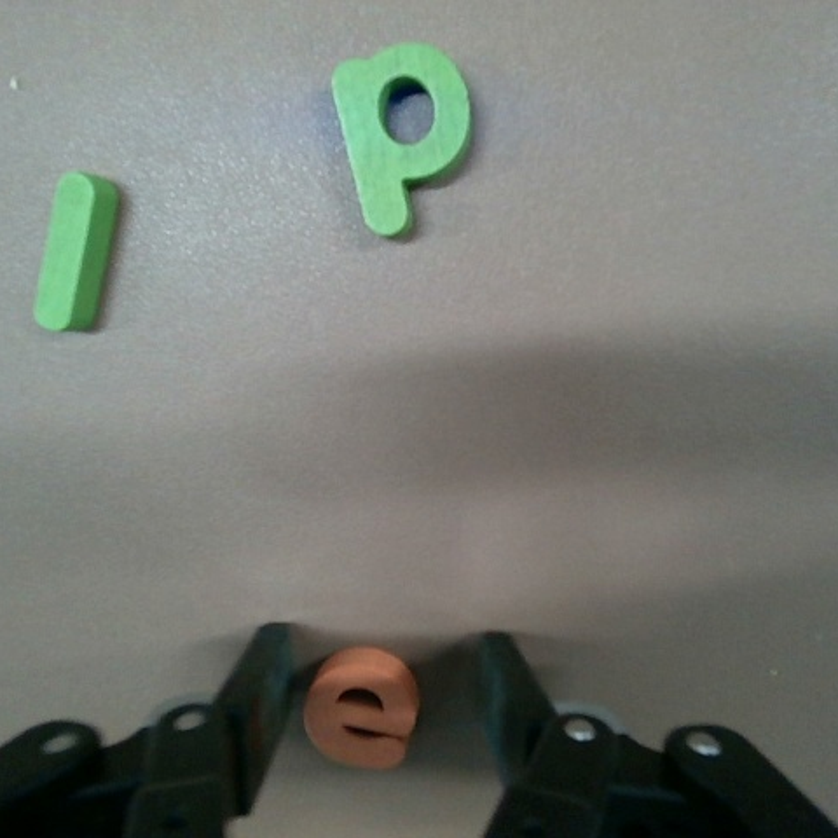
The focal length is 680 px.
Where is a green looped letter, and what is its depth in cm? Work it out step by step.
Position in the image: (388, 166)
Endpoints: (347, 152), (471, 122)
Apparent size = sqrt((471 - 347)^2 + (152 - 122)^2) = 128 px
True size ≈ 2.4 cm
Distance = focal length * true size / apparent size = 680 * 2.4 / 128 = 12.8 cm
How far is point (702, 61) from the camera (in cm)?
12.6
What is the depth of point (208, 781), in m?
0.097
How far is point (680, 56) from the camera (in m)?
0.126
